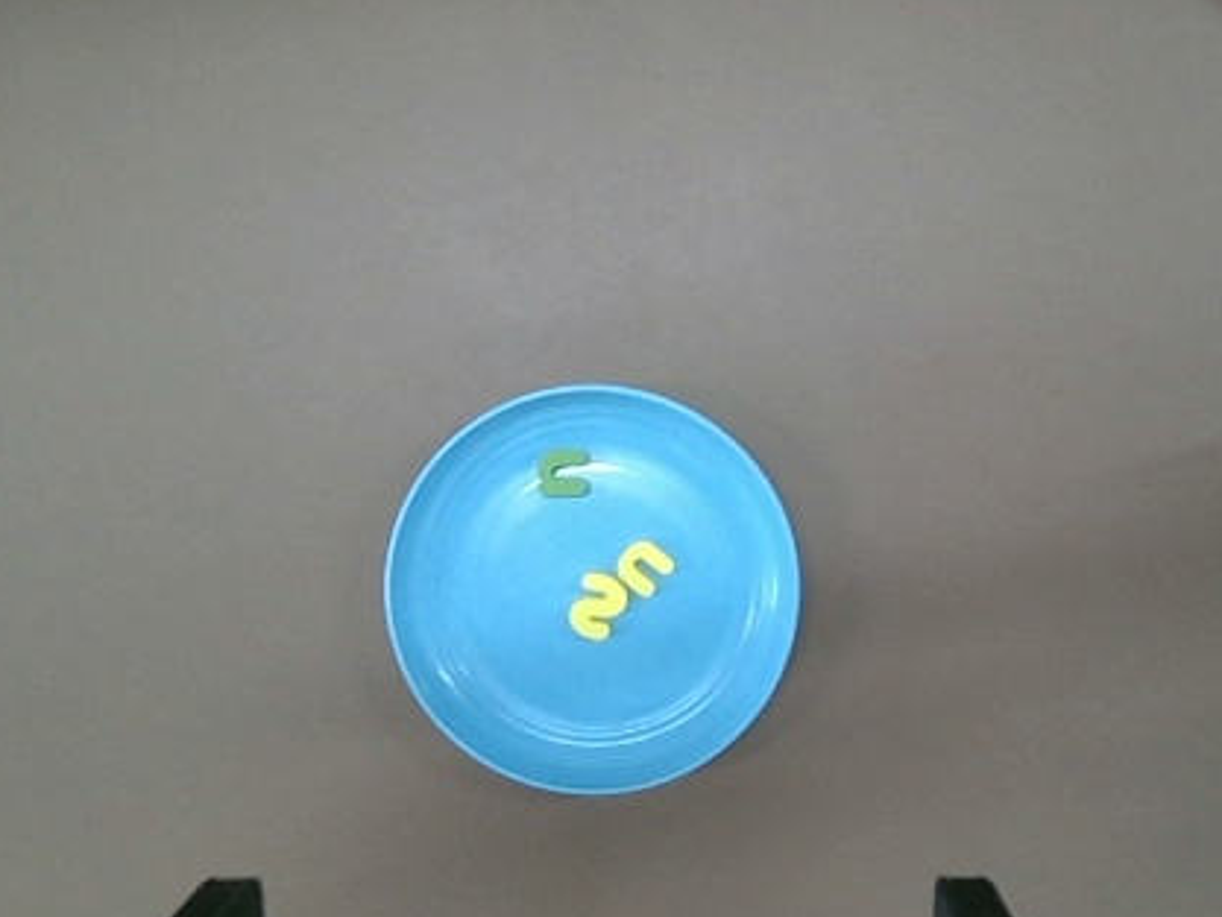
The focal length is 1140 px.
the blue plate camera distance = 56.0 centimetres
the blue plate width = 19.6 centimetres
